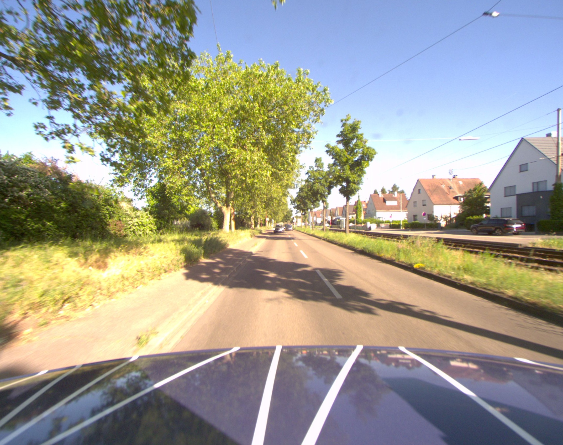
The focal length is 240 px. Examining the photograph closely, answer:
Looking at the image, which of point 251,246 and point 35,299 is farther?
point 251,246

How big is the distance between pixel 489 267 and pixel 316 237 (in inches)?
741

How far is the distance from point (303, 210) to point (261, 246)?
31946mm

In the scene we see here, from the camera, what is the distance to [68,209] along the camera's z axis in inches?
457

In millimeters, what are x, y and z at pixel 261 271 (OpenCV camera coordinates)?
(-733, 1794, 8673)

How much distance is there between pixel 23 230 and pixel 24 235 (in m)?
1.05

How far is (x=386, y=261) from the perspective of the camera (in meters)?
8.95

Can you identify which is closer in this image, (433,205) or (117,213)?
(117,213)

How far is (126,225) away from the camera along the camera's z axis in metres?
16.6

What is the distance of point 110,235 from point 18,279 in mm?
11888

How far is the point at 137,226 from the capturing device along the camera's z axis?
57.1 feet

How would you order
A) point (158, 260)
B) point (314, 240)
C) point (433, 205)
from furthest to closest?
1. point (433, 205)
2. point (314, 240)
3. point (158, 260)

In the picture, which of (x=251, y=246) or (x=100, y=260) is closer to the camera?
(x=100, y=260)

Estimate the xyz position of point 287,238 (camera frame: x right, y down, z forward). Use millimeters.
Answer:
(587, 1706, 24964)

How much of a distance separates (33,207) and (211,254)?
7836 mm

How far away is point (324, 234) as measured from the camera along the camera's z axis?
23.6 m

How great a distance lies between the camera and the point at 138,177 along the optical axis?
59.0ft

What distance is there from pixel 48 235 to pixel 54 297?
30.5ft

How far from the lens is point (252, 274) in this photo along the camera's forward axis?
324 inches

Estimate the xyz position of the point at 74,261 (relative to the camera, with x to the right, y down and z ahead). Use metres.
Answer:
(-5.06, 0.97, 5.78)

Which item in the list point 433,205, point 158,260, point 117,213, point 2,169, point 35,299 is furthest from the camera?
point 433,205

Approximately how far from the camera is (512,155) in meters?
31.6

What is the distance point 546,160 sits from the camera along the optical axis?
90.7 feet
